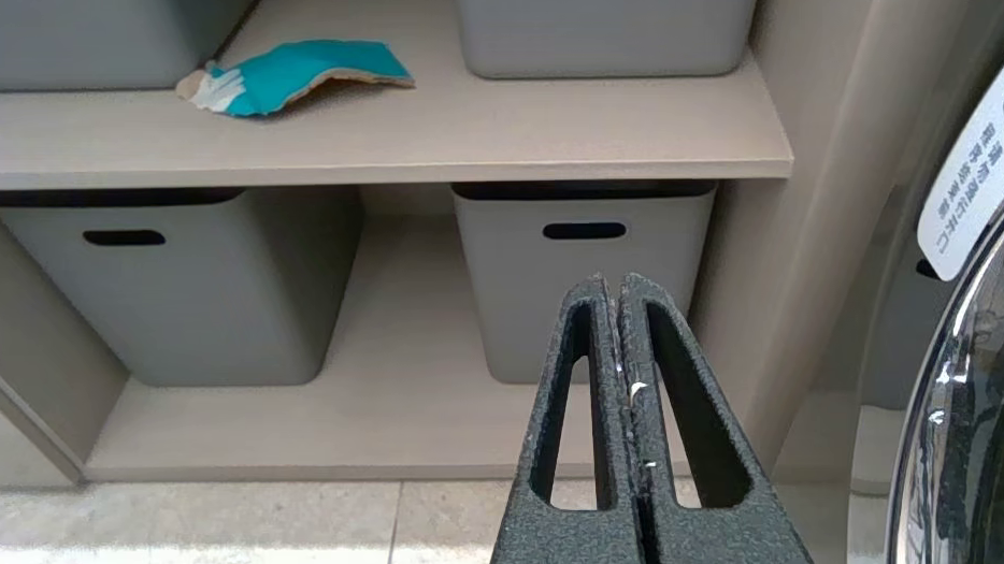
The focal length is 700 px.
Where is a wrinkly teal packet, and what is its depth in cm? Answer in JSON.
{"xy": [251, 88], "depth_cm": 55.1}
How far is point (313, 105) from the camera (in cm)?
55.6
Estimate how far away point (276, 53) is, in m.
0.581
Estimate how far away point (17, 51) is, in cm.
54.3
